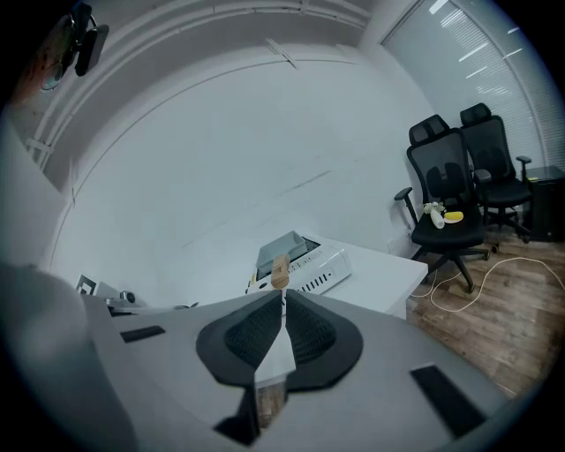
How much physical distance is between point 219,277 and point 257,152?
2.556 ft

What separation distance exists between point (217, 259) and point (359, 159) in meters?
1.165

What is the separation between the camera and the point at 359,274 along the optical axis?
0.305 metres

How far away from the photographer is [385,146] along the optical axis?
87.1 centimetres

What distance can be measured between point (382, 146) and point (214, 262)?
153.1 cm

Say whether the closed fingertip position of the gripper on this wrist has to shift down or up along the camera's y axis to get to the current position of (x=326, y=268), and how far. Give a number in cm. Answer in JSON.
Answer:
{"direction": "down", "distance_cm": 4.5}

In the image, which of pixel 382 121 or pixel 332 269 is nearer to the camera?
pixel 332 269

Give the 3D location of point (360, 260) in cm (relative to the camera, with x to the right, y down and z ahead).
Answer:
(22.9, 10.1, 35.4)

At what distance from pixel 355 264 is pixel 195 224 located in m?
0.802

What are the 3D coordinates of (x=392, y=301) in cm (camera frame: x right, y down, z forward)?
(20.4, 13.9, 18.7)

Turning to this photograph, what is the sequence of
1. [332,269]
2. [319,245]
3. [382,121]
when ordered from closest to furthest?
[332,269], [319,245], [382,121]

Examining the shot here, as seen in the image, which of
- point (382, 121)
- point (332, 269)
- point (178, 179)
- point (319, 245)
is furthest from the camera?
point (382, 121)

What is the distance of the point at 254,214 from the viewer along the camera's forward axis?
736 millimetres

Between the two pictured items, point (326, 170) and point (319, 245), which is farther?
point (326, 170)

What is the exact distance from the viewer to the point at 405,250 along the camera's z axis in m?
0.933

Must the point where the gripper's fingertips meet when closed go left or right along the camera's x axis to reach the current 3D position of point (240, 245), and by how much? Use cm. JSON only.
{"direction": "left", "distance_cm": 23.2}

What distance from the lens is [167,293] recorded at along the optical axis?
0.674 m

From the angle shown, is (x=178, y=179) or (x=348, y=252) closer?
(x=348, y=252)

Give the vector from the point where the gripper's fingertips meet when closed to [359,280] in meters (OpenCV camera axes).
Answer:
(0.194, 0.078, 0.179)

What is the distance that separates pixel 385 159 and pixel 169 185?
158.5 cm

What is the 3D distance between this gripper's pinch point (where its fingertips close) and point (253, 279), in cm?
31.8

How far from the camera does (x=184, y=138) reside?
0.655 metres

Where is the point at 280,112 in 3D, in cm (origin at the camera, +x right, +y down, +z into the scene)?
(-1.7, -77.1, 73.7)

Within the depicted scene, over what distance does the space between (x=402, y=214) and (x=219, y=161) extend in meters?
1.437

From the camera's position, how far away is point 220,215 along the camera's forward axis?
71.1cm

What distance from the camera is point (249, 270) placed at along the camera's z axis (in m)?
0.735

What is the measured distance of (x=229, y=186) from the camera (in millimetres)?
712
